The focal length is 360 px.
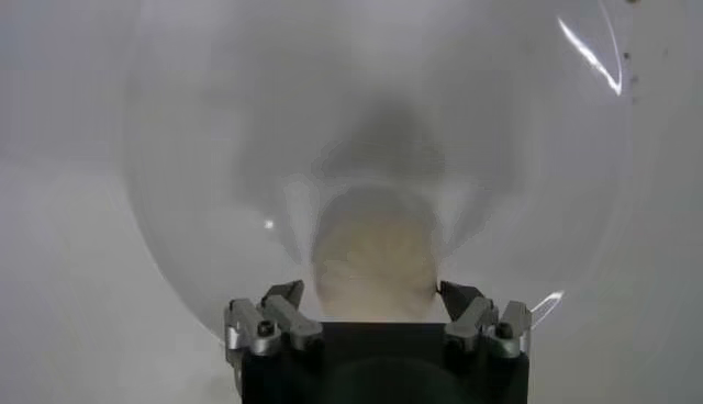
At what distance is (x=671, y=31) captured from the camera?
24.9 centimetres

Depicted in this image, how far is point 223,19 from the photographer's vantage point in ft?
0.705

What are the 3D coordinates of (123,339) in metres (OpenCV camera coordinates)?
(-0.161, 0.094, 0.247)

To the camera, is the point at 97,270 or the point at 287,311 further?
the point at 97,270

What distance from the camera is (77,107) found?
22.5 cm

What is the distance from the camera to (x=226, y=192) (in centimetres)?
23.5

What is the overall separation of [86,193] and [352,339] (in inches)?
7.92

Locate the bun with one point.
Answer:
[375,262]

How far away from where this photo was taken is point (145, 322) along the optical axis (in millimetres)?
247

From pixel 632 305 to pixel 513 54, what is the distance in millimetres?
213

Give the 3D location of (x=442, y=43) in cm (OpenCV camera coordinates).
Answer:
(5.6, -10.4, 23.4)

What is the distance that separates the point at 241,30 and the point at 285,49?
28 mm

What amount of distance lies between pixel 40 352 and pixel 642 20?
18.59 inches

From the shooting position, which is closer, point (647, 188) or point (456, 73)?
point (456, 73)

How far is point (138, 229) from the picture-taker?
0.237 meters

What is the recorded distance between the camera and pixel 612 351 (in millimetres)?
281

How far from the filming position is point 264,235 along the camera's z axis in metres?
0.243

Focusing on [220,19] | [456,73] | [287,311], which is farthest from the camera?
[456,73]
